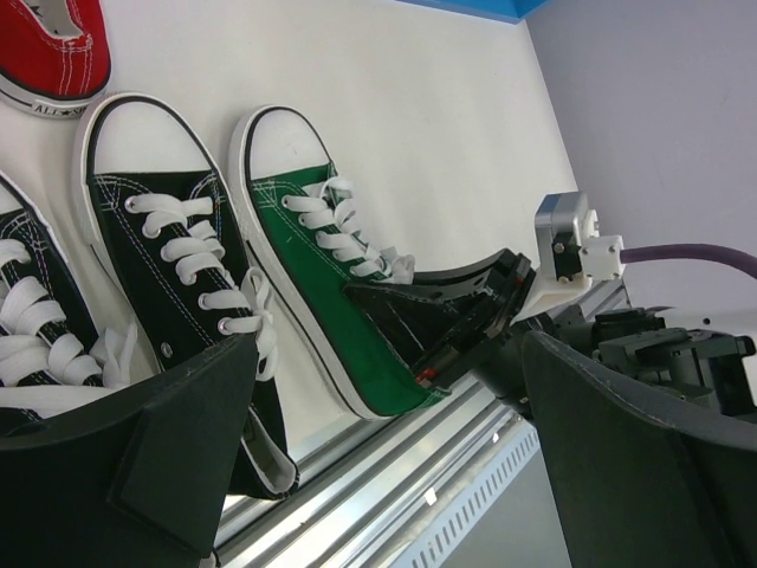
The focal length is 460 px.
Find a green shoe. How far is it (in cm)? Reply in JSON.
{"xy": [296, 212], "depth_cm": 32.9}
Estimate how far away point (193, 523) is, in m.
0.103
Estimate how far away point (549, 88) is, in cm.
80.3
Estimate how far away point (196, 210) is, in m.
0.274
